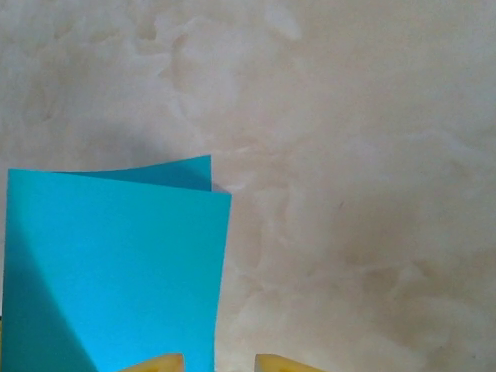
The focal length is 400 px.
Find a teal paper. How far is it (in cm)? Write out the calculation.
Location: (114, 253)
Edge pixels: (3, 296), (216, 309)
Apparent size = sqrt((216 - 3)^2 + (309 - 296)^2) = 213 px
True size: about 7.7 cm
Depth = focal length * true size / apparent size = 400 * 7.7 / 213 = 14.5 cm
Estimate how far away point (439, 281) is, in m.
0.097
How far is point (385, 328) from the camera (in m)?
0.105
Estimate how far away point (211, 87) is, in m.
0.145
